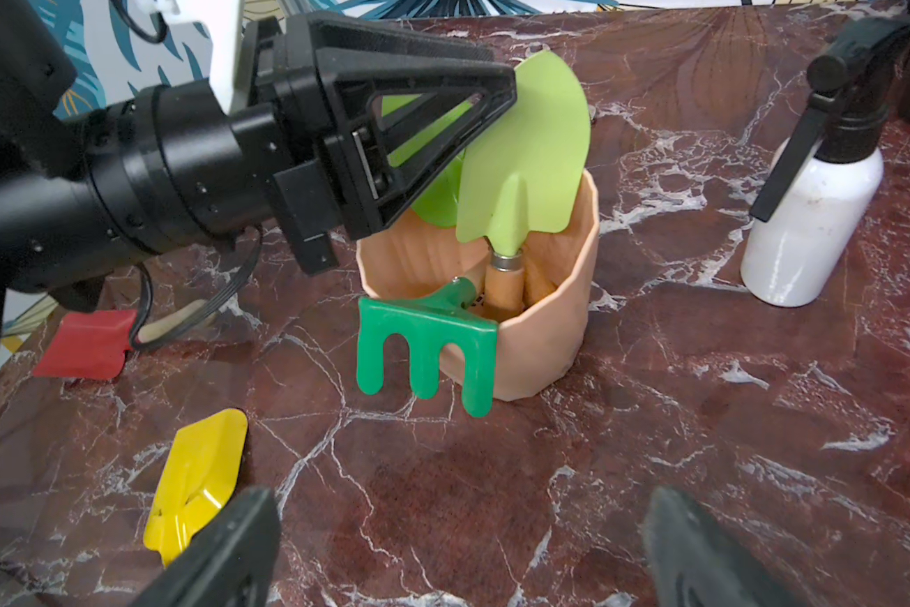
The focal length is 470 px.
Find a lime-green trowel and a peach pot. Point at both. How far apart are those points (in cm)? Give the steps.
Lime-green trowel: at (527, 151), depth: about 24.6 cm
Peach pot: at (556, 324), depth: about 24.0 cm
Offset in the image plane: about 8.5 cm
Depth offset = 24.6 - 24.0 = 0.6 cm
Total distance = sqrt(offset in the image plane^2 + depth offset^2) = sqrt(8.5^2 + 0.6^2) = 8.5 cm
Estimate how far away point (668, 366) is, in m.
0.309
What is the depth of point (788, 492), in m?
0.254
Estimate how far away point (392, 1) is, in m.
0.721
